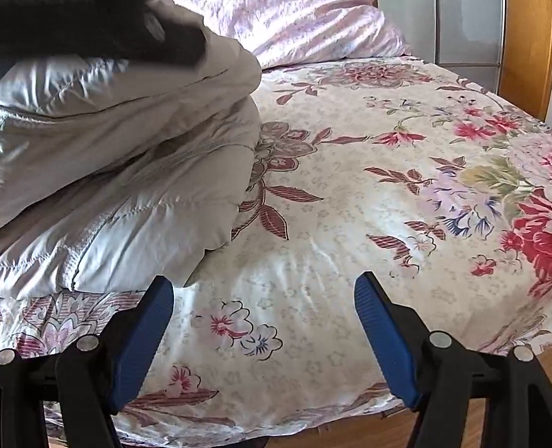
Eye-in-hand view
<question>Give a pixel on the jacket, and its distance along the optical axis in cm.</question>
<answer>(104,184), 17.0 centimeters</answer>
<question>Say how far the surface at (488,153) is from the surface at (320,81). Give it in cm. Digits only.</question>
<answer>27.2</answer>
